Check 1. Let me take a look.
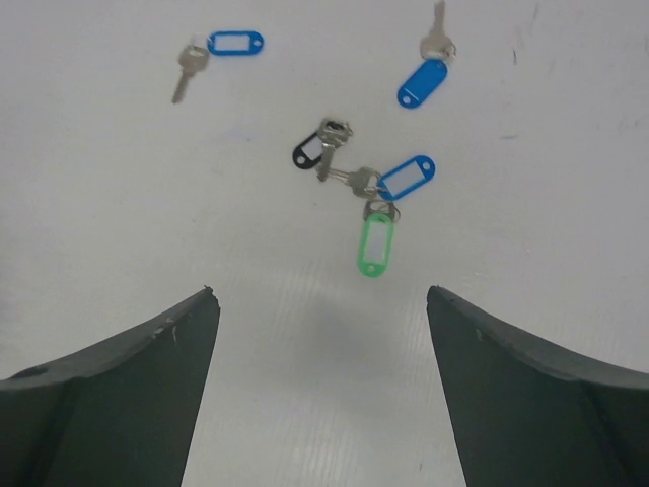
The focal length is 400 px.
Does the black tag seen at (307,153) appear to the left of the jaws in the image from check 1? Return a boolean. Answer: True
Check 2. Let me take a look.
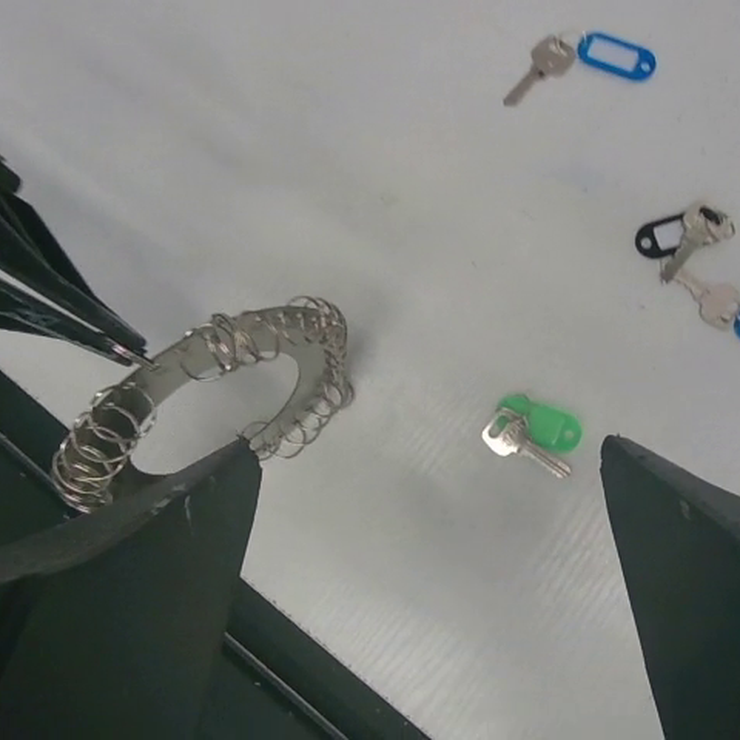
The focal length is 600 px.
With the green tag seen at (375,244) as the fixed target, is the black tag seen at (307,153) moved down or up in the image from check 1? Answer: Down
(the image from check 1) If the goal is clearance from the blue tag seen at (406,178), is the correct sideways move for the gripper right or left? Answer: Left
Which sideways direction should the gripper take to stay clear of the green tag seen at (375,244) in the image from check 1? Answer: Left
